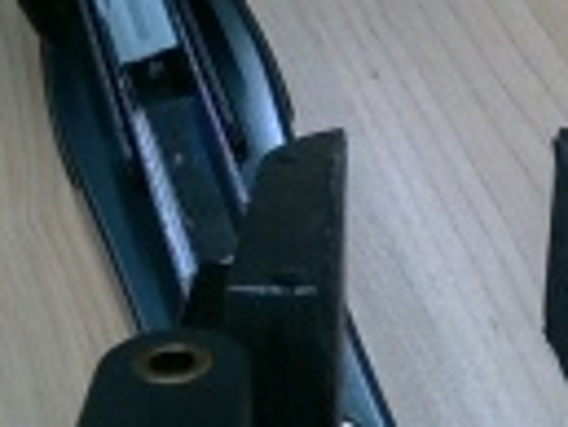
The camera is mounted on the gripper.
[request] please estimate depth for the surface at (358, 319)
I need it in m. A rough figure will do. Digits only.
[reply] 0.21
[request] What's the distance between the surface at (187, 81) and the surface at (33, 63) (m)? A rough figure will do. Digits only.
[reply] 0.07
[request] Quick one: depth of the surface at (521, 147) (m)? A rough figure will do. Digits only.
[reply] 0.22
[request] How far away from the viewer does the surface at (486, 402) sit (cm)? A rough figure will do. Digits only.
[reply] 19
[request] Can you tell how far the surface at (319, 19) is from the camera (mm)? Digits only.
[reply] 245
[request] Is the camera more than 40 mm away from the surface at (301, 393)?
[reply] yes
